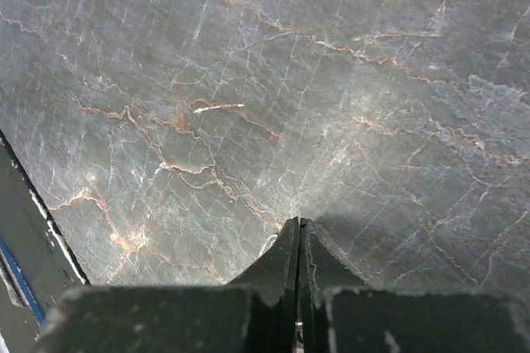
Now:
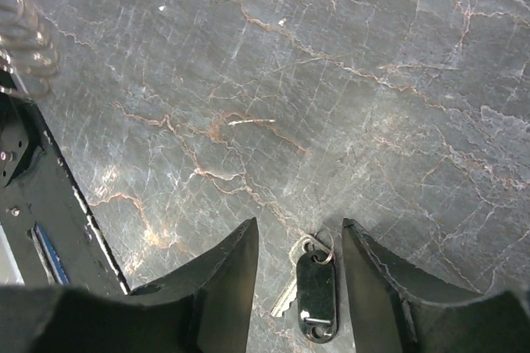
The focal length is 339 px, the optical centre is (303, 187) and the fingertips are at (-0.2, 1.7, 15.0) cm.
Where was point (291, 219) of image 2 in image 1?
[267, 213]
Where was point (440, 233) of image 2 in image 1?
[430, 219]
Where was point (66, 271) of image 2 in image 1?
[29, 283]
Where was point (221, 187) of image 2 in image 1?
[190, 181]
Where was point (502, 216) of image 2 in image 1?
[497, 197]
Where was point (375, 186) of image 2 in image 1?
[357, 171]
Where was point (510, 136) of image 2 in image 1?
[502, 107]
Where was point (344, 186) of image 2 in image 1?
[323, 173]
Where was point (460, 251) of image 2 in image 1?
[453, 237]
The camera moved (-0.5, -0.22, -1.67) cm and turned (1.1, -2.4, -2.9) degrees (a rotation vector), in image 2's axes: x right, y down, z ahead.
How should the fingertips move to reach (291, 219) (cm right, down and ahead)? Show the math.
In image 1: (267, 213)
Lens distortion: small
Corrected for the turn = (267, 213) rotated by (-1.1, 2.4, 2.9) degrees = (280, 218)
Shift in x = 280 - 291 = -11 px
Pixels from centre = 280 - 303 = -23 px
Depth = (focal length × move right - pixels from centre × move ahead) / shift = (339 × (-0.5) - (-23) × (-1.67)) / (-11) = (-169.5 - 38.41) / (-11) = -207.91 / (-11) = 18.9 cm
Right of the camera = (x - centre x) × depth / focal length = (291 - 303) × 18.9 / 339 = -0.7 cm
Down from the camera = (y - centre y) × depth / focal length = (219 - 187) × 18.9 / 339 = 1.8 cm
Offset = (right, down, depth) - fingertips = (-0.7, 1.8, 18.9) - (-0.2, 1.7, 15.0) = (-0.5, 0.1, 3.9) cm
Between the fingers? no
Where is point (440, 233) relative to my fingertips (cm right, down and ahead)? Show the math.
In image 1: (430, 219)
Lens distortion: small
Corrected for the turn = (430, 219) rotated by (-1.1, 2.4, 2.9) degrees = (445, 233)
Shift in x = 445 - 440 = 5 px, too small to triangulate
Depth by eye ≈ 15.1 cm
Right of the camera = (x - centre x) × depth / focal length = (440 - 303) × 15.1 / 339 = 6.1 cm
Down from the camera = (y - centre y) × depth / focal length = (233 - 187) × 15.1 / 339 = 2.0 cm
Offset = (right, down, depth) - fingertips = (6.1, 2.0, 15.1) - (-0.2, 1.7, 15.0) = (6.3, 0.3, 0.1) cm
Between the fingers? no
